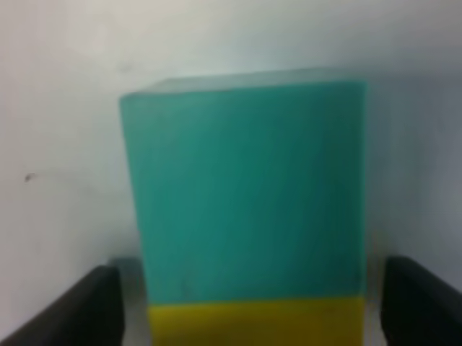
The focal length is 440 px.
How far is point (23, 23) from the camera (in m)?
0.10
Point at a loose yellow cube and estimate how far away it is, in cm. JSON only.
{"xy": [255, 324], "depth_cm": 9.7}
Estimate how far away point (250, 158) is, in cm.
8.6
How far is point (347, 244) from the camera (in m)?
0.09
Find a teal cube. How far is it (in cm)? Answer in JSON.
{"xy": [250, 191], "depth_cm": 8.8}
